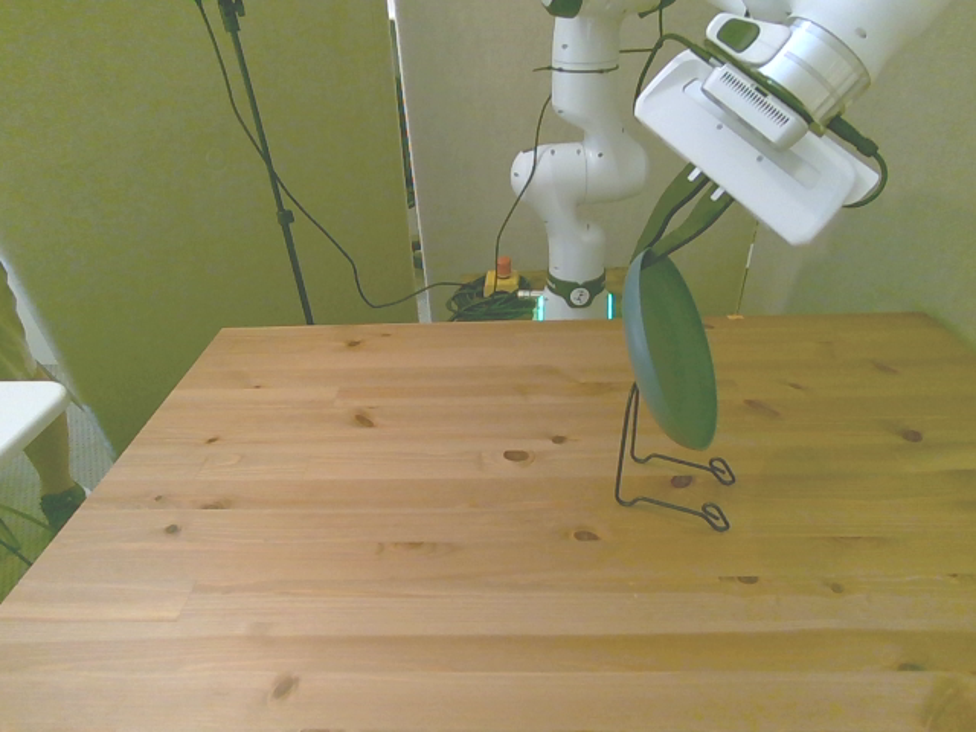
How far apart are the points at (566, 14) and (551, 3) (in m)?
0.028
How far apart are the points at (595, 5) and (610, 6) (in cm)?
2.4
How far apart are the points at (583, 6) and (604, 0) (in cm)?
3.0
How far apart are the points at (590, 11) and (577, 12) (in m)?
0.019
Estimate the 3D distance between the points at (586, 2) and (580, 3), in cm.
0.8
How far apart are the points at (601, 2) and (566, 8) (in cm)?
4.9
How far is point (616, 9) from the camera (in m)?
0.848
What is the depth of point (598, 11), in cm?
84.5
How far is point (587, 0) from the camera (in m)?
0.821
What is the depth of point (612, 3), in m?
0.832
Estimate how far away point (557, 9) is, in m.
0.832
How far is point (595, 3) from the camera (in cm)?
82.7
